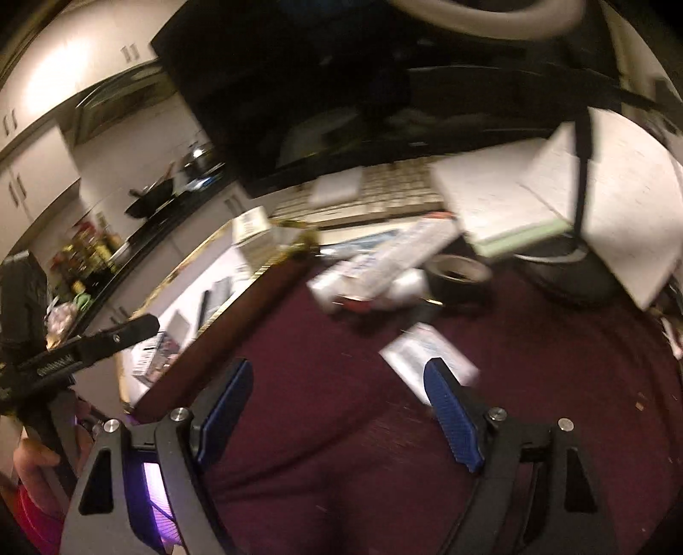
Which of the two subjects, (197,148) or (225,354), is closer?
(225,354)

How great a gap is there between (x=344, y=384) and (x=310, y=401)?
29mm

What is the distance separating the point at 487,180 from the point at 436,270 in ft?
0.455

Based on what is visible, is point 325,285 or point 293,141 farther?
point 293,141

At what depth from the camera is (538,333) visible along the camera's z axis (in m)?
0.145

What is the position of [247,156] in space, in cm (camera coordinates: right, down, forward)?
(-16.7, -24.1, 41.5)

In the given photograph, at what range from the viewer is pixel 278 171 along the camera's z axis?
0.425 meters

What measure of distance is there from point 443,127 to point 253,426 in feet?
1.324

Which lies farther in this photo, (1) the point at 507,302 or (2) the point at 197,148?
(2) the point at 197,148

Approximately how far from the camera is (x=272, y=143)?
38.1cm

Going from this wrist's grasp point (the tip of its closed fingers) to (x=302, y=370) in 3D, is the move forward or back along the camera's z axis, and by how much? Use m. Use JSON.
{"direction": "forward", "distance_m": 0.079}

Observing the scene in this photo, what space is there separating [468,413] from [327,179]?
0.373m

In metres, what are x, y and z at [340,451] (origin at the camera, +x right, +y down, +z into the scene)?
(0.001, 0.103, 0.145)

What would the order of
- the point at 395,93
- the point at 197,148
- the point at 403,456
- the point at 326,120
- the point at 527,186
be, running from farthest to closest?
the point at 197,148 → the point at 326,120 → the point at 395,93 → the point at 527,186 → the point at 403,456

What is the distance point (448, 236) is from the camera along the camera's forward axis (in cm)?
21.8

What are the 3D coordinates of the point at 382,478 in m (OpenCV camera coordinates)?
(0.025, 0.110, 0.123)

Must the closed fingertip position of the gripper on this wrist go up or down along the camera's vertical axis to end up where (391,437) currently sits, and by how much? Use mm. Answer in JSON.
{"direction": "down", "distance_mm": 54}

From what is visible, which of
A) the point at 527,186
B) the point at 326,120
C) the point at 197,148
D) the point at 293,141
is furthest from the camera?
the point at 197,148

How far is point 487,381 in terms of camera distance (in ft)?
0.463

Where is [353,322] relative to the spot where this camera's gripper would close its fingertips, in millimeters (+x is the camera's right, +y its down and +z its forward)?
(11, -8, 97)

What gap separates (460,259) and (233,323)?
0.228m

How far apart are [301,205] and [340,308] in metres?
0.222

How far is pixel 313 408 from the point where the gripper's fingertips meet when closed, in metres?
0.072

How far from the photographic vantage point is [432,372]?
4.12 inches

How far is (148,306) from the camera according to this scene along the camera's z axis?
1.166 ft

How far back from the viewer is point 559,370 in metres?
0.119

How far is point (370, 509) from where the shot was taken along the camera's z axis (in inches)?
4.35
